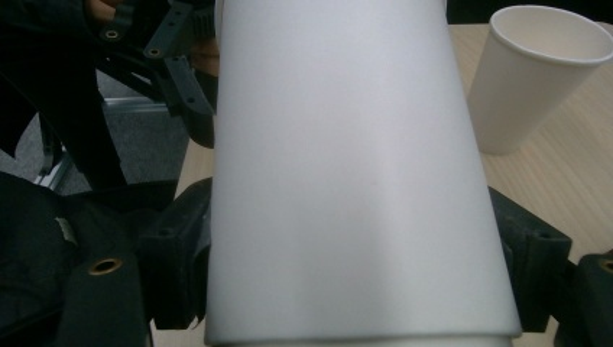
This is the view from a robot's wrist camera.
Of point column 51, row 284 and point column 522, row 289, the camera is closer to point column 522, row 289.
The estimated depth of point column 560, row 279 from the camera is 6.4 centimetres.
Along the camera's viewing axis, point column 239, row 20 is 8.0 centimetres out.
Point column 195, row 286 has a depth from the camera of 6.8 centimetres.
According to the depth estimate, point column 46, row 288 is 28.0 centimetres from the camera.
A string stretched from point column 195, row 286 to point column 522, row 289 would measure 7.0 centimetres.
